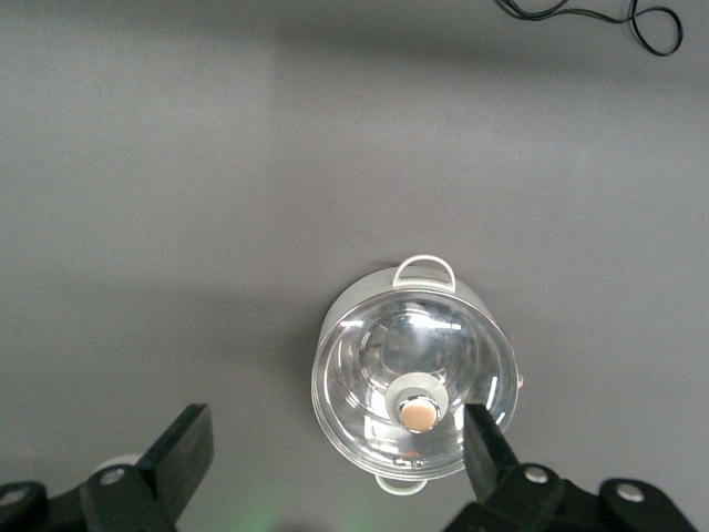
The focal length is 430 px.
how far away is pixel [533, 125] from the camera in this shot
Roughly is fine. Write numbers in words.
fifty-six centimetres

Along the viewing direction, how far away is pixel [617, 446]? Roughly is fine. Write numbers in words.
sixty-five centimetres

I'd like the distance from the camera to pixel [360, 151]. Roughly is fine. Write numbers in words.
fifty-seven centimetres

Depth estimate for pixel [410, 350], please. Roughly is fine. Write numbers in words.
sixty-one centimetres

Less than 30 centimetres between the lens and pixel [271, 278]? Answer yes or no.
no

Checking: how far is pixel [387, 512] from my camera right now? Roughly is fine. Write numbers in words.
sixty-nine centimetres

